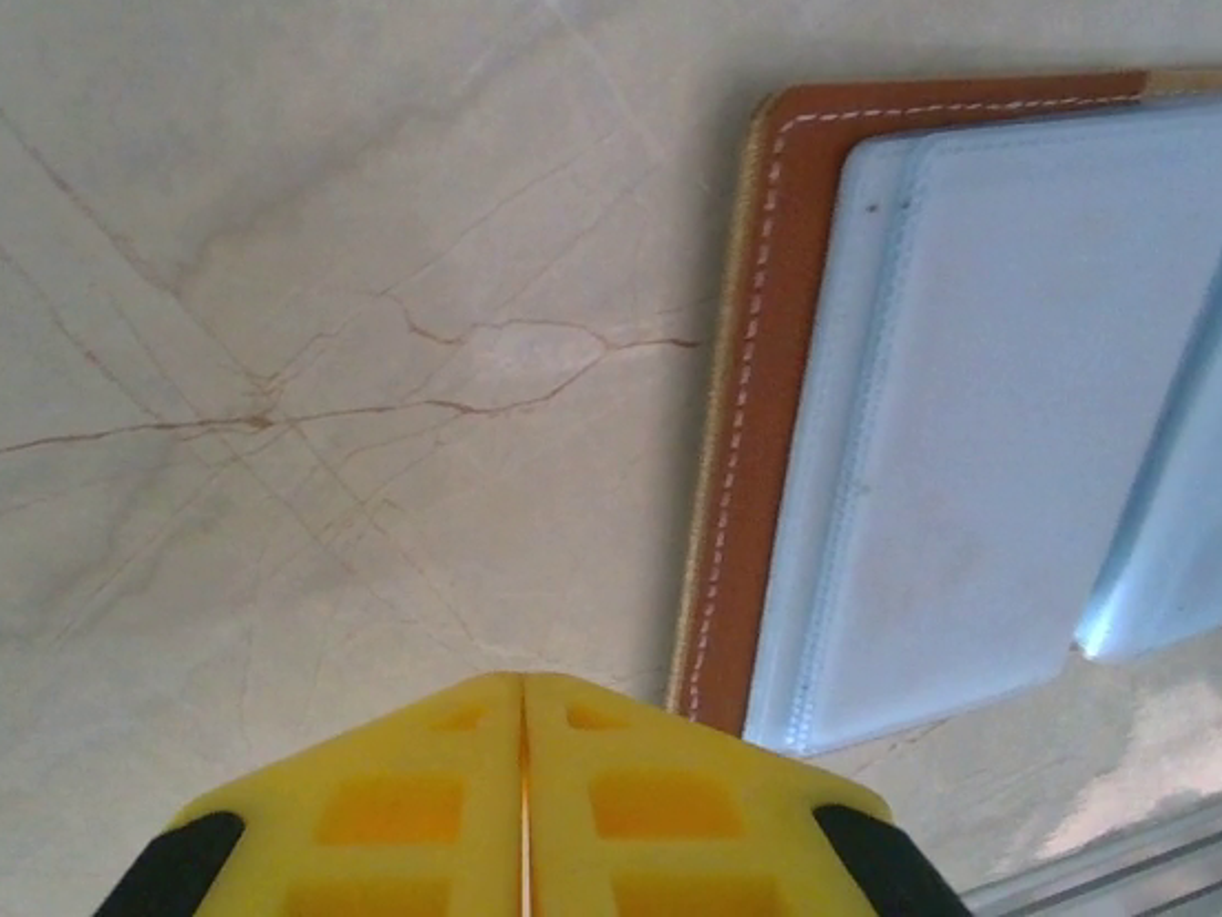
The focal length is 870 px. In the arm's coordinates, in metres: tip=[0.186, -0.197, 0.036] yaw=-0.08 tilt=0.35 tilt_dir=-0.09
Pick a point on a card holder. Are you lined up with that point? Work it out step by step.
Card holder: pixel (928, 410)
Where the gripper would land: (461, 588)
Gap right in the image ≈ 0.059 m
Gap up in the image ≈ 0.021 m
Image right, in the arm's axes = (cos(yaw), sin(yaw)) = (cos(-0.08), sin(-0.08)) = (0.997, -0.080)
Image up, in the arm's axes = (-sin(yaw), cos(yaw)) = (0.080, 0.997)
Move = gap right × image right + gap up × image up = 0.059 × (0.997, -0.080) + 0.021 × (0.080, 0.997) = (0.061, 0.016) m
New position = tip + move = (0.186, -0.197) + (0.061, 0.016) = (0.247, -0.181) m
Length of the move = √(0.061² + 0.016²) = 0.063 m
Lined up (within 0.02 m)? 0.063 ≥ 0.02, so no
